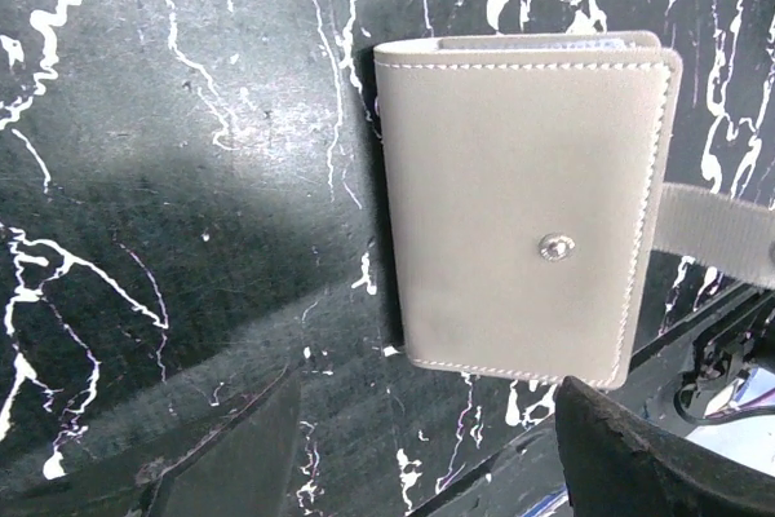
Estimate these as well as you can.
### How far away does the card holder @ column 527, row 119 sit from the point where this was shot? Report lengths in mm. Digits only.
144

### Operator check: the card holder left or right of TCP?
right

